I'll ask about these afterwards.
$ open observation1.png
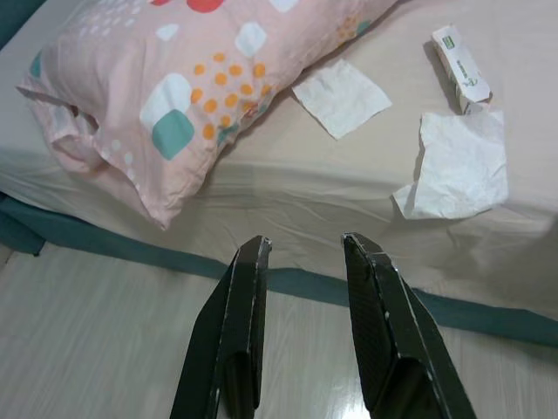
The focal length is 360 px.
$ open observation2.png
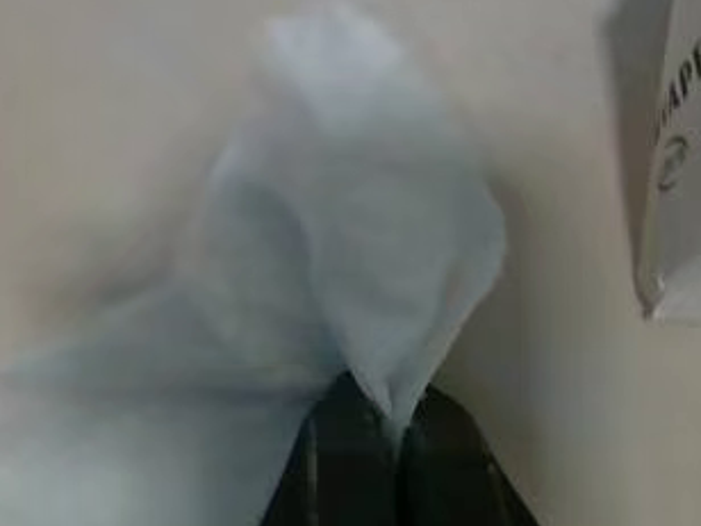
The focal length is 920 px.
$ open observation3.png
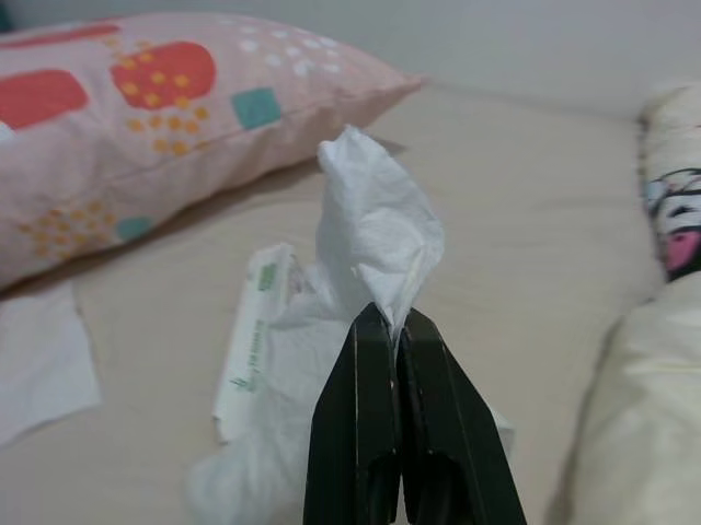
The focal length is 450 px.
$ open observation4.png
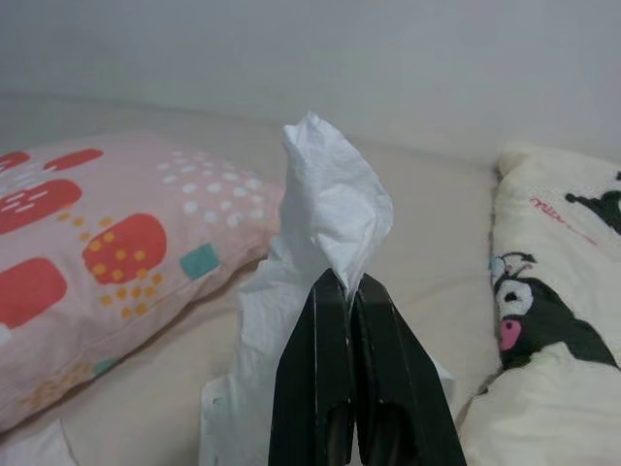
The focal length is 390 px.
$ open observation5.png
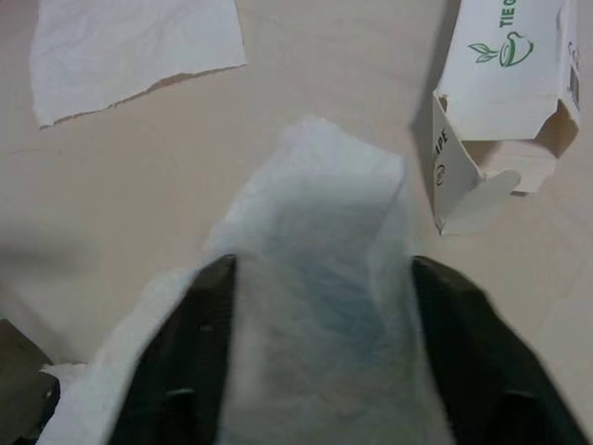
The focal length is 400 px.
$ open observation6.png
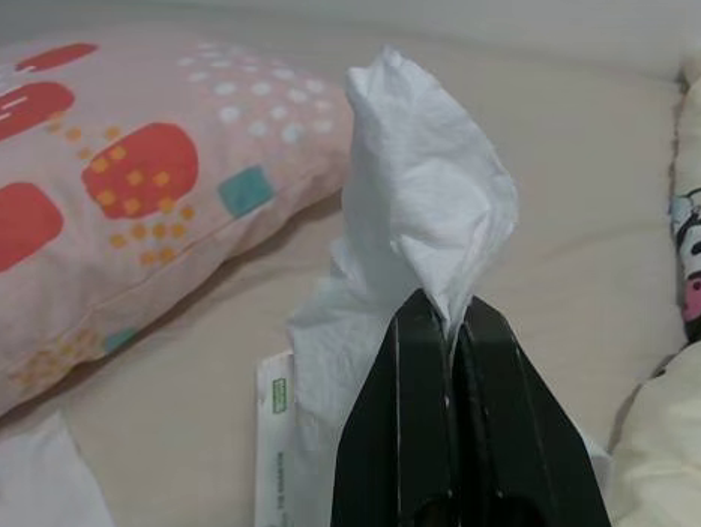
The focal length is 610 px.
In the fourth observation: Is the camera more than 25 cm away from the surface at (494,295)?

Yep

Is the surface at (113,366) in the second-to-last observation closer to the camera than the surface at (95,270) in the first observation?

Yep

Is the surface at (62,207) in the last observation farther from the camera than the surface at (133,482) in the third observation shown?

Yep

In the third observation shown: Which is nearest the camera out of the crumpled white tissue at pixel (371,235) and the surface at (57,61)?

The crumpled white tissue at pixel (371,235)

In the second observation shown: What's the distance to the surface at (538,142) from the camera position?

~11.5 cm

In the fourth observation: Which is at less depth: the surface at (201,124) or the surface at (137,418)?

The surface at (137,418)

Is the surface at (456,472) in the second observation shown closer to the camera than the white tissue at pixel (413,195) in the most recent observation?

Yep

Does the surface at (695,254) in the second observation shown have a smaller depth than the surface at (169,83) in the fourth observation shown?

Yep

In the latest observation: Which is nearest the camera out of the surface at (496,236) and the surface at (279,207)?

The surface at (496,236)

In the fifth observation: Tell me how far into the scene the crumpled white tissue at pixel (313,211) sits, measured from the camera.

~12.6 cm

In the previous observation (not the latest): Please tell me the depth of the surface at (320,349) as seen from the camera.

~10.6 cm

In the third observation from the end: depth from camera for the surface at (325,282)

~9.2 cm

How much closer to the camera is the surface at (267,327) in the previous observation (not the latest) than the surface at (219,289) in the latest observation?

38.0 cm

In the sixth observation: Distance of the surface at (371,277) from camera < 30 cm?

Yep

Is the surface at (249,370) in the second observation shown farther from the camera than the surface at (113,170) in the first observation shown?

Nope

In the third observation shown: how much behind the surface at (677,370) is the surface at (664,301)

~6.9 cm

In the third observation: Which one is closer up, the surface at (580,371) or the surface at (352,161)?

The surface at (352,161)

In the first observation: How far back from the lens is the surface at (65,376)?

~81.8 cm

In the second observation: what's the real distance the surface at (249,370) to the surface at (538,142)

~4.5 cm

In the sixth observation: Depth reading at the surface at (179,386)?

~44.0 cm

